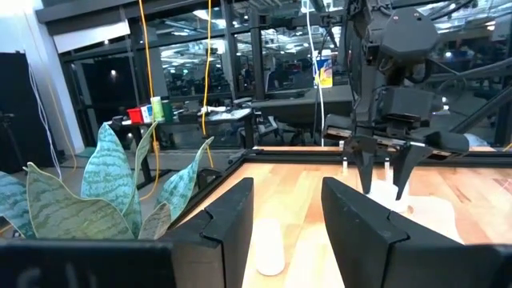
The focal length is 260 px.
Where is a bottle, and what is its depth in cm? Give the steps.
Location: (268, 244)
Opposite edges: (255, 248), (283, 245)
Apparent size = √((283 - 255)² + (248 - 245)²) = 28 px
Actual size ≈ 4.0 cm
Distance = focal length · actual size / apparent size = 260 · 4.0 / 28 = 37.1 cm
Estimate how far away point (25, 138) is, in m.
3.178
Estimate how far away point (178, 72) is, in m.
3.615
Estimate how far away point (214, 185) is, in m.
0.657
